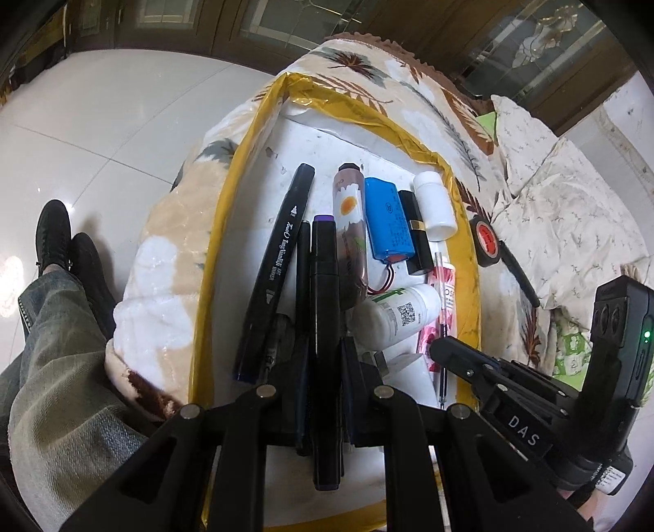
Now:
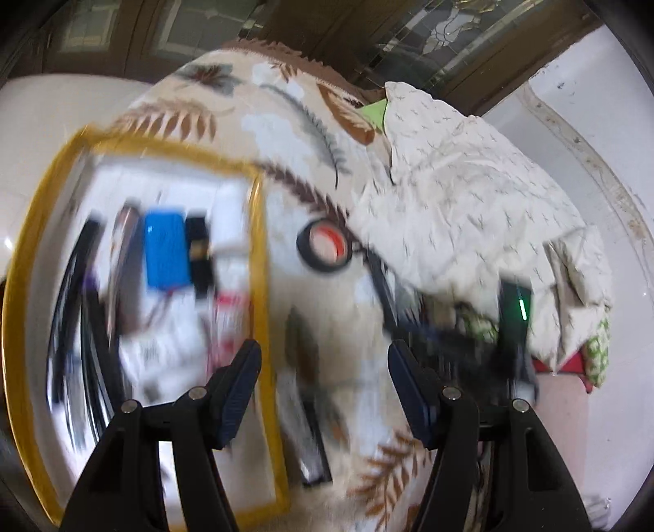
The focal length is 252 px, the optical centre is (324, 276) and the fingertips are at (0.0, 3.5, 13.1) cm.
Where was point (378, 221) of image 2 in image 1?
[511, 227]
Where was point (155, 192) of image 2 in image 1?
[358, 160]
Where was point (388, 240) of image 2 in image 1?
[518, 244]
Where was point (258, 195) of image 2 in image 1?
[453, 187]
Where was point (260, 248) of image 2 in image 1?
[466, 233]
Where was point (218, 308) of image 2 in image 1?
[440, 281]
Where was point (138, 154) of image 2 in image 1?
[347, 119]
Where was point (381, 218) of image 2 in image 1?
[514, 225]
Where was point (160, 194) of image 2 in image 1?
[362, 164]
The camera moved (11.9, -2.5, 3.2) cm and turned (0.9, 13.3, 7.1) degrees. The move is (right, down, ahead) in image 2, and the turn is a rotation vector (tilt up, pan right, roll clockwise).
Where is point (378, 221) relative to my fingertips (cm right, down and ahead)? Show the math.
Match in image 1: (511, 227)
Lens distortion: too large to triangulate
Depth by eye ≈ 30.5 cm
Right of the camera ≈ 6.7 cm
Down from the camera ≈ -6.9 cm
Offset = (right, down, depth) - fingertips = (6.7, -6.9, 30.5) - (0.0, 3.5, 13.1) = (6.7, -10.4, 17.4) cm
If I closed now, would that point be between the fingertips? no
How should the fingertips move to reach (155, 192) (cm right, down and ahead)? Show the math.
Match in image 1: (358, 160)
Lens distortion: too large to triangulate
Depth by eye ≈ 17.7 cm
Right of the camera ≈ -14.9 cm
Down from the camera ≈ -7.4 cm
Offset = (right, down, depth) - fingertips = (-14.9, -7.4, 17.7) - (0.0, 3.5, 13.1) = (-14.9, -10.9, 4.6) cm
If I closed now, would that point be between the fingertips? no
